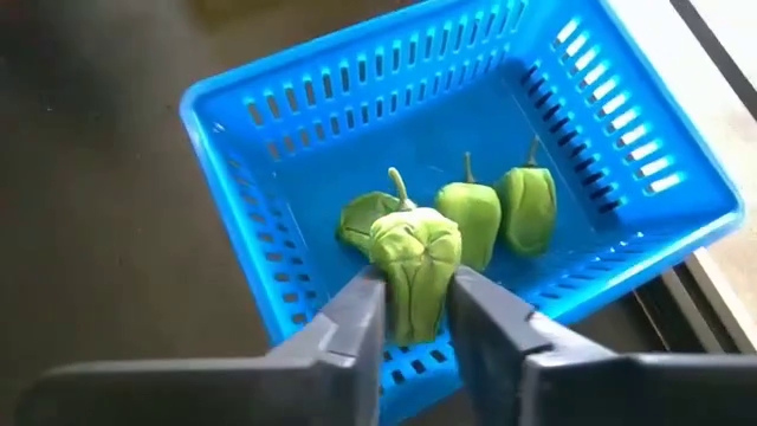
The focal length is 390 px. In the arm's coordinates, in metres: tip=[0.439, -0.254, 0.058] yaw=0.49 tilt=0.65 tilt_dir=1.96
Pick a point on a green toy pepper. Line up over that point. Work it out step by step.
Green toy pepper: pixel (413, 256)
Spot straight below the gripper: (423, 279)
Offset right in the image ≈ -0.004 m
Offset up in the image ≈ 0.005 m
Image right, in the arm's axes = (cos(yaw), sin(yaw)) = (cos(0.49), sin(0.49)) = (0.882, 0.471)
Image up, in the arm's axes = (-sin(yaw), cos(yaw)) = (-0.471, 0.882)
Move = offset right * image right + offset up * image up = -0.004 * (0.882, 0.471) + 0.005 * (-0.471, 0.882) = (-0.006, 0.003) m
Goal = tip + move = (0.439, -0.254) + (-0.006, 0.003) = (0.433, -0.251) m
Length of the move = sqrt((-0.006)^2 + 0.003^2) = 0.007 m
Lined up already (within 0.02 m)? 0.007 < 0.02, so yes
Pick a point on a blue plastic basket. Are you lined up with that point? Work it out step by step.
Blue plastic basket: pixel (284, 130)
Spot straight below the gripper: (423, 279)
Offset right in the image ≈ -0.049 m
Offset up in the image ≈ 0.061 m
Image right, in the arm's axes = (cos(yaw), sin(yaw)) = (cos(0.49), sin(0.49)) = (0.882, 0.471)
Image up, in the arm's axes = (-sin(yaw), cos(yaw)) = (-0.471, 0.882)
Move = offset right * image right + offset up * image up = -0.049 * (0.882, 0.471) + 0.061 * (-0.471, 0.882) = (-0.072, 0.031) m
Goal = tip + move = (0.439, -0.254) + (-0.072, 0.031) = (0.367, -0.223) m
Length of the move = sqrt((-0.072)^2 + 0.031^2) = 0.078 m
Lined up (within 0.02 m)? 0.078 >= 0.02, so no
